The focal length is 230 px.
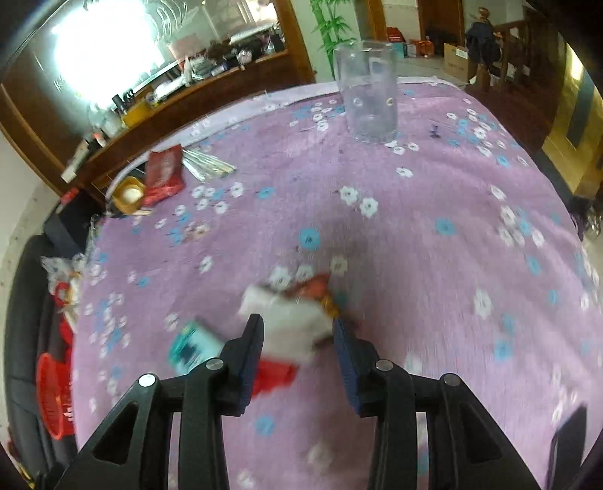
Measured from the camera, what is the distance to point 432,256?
204mm

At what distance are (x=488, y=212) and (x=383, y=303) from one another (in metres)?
0.18

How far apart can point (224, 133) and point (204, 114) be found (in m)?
0.28

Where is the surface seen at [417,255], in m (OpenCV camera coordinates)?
(0.120, -0.005, 0.209)

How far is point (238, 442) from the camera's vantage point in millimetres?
165

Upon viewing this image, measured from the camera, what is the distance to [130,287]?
29.1 centimetres

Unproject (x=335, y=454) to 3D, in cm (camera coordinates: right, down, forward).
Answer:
(3.3, 16.6, 14.4)

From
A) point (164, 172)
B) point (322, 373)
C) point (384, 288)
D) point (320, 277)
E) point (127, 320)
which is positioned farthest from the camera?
point (164, 172)

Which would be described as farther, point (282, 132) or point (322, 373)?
point (282, 132)

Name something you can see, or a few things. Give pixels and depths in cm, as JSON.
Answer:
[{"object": "teal packet", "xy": [192, 345], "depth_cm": 20.2}]

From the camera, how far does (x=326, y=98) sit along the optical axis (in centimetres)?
39.8

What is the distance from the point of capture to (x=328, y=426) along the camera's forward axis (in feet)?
0.52

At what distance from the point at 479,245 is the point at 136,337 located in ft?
1.43

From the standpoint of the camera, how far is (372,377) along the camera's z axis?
6.9 centimetres

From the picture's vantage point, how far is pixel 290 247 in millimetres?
251

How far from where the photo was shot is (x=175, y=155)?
1.328 ft

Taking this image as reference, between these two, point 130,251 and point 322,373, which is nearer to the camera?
point 322,373

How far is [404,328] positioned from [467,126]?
1.171 ft
